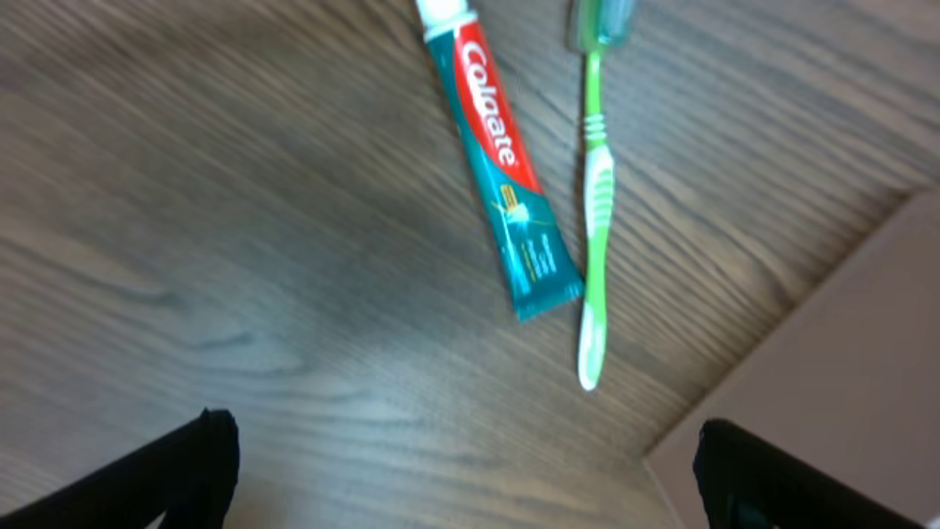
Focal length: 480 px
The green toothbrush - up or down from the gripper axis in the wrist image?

up

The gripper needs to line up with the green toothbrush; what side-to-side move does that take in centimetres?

4.7 right

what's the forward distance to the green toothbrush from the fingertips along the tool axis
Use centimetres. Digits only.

13.0

